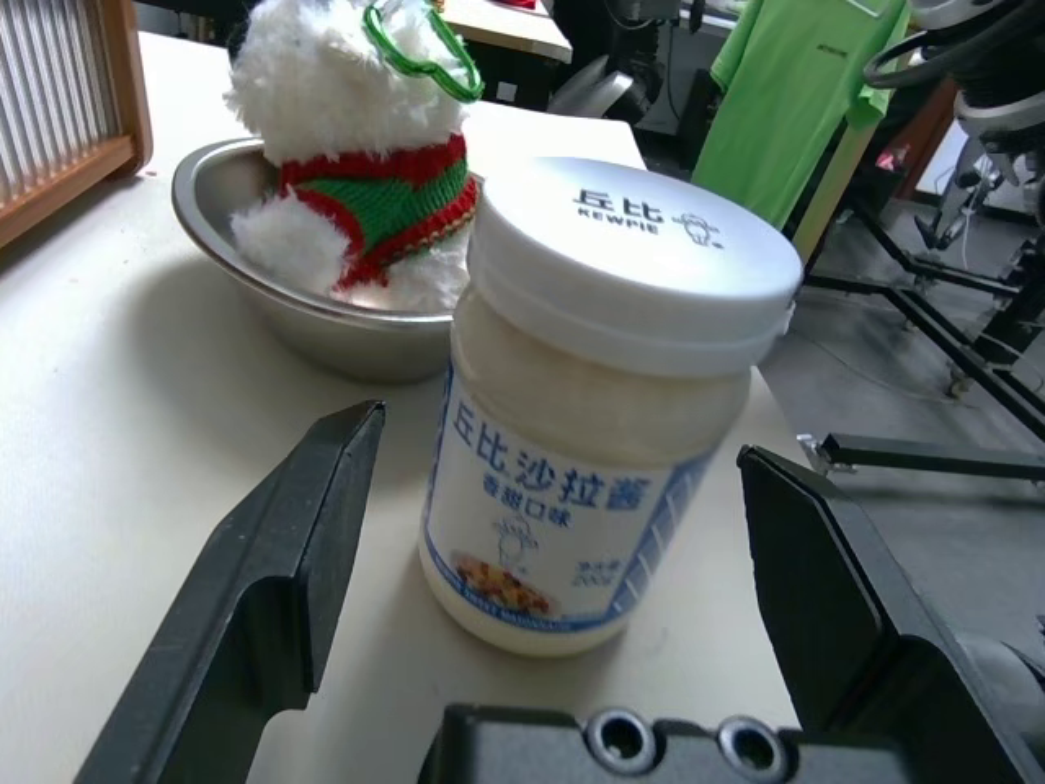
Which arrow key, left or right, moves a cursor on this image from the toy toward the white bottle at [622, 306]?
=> right
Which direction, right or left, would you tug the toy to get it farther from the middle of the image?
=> left
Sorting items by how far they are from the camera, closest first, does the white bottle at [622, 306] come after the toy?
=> no
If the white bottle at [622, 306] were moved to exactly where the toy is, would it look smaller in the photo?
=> yes
